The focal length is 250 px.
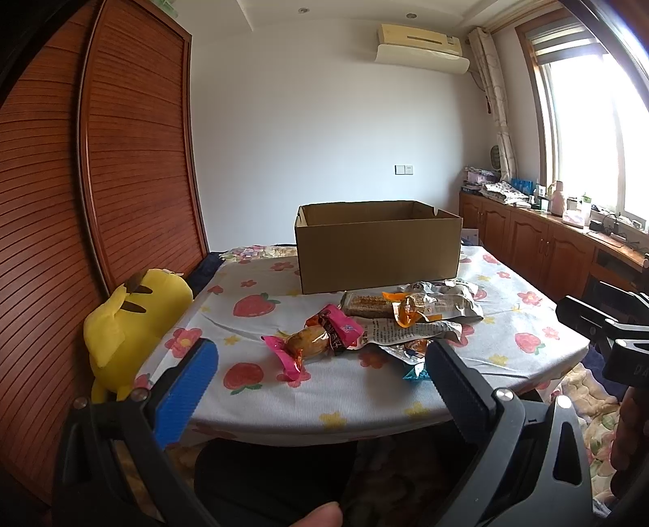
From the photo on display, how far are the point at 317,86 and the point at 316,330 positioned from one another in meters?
2.136

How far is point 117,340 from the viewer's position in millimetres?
415

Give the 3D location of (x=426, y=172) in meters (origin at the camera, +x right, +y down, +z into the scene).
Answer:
(0.931, -0.871, 1.999)

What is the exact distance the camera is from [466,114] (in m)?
1.743

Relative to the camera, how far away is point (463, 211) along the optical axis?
2036 mm

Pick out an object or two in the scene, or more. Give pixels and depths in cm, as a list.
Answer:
- cardboard box (377, 247): 40.8 cm
- pink-wrapped snack (312, 343): 27.0 cm
- table (523, 357): 22.5 cm

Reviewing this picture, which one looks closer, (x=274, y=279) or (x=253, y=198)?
(x=274, y=279)

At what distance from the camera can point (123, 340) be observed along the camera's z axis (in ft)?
1.399

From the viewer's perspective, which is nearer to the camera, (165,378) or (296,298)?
(165,378)

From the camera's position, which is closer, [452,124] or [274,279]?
[274,279]

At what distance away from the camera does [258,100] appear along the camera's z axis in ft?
5.633

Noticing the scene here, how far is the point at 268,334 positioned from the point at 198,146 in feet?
7.207

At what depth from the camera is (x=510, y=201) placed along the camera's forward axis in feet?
4.485

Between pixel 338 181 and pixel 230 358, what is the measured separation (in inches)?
77.51

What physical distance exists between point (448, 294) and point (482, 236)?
6.140ft

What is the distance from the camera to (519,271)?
1342 millimetres

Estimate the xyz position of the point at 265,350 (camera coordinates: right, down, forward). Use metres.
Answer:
(-0.073, 0.104, 0.302)

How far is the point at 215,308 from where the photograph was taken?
40.4 centimetres
